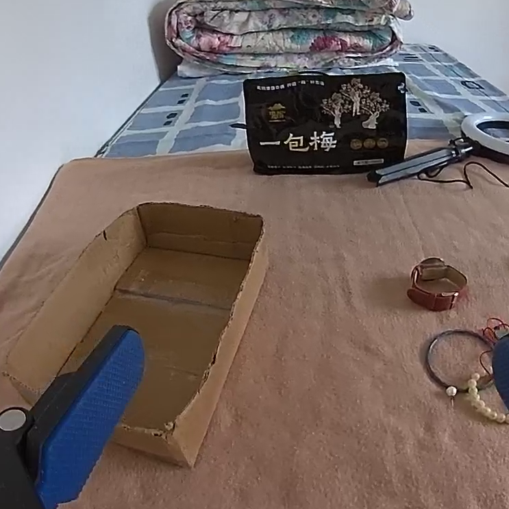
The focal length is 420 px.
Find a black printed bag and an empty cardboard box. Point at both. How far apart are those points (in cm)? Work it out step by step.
Black printed bag: pixel (327, 133), depth ≈ 61.1 cm
Empty cardboard box: pixel (149, 301), depth ≈ 40.8 cm
Offset in the image plane ≈ 28.1 cm
Depth offset = 61.1 - 40.8 = 20.3 cm
Straight-line distance = √(offset in the image plane² + depth offset²) = √(28.1² + 20.3²) = 34.7 cm
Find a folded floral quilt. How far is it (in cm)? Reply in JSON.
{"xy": [286, 16], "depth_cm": 116.2}
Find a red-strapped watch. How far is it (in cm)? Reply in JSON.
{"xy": [438, 287], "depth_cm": 42.8}
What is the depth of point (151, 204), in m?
0.456
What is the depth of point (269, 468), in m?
0.269
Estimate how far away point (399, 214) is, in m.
0.550
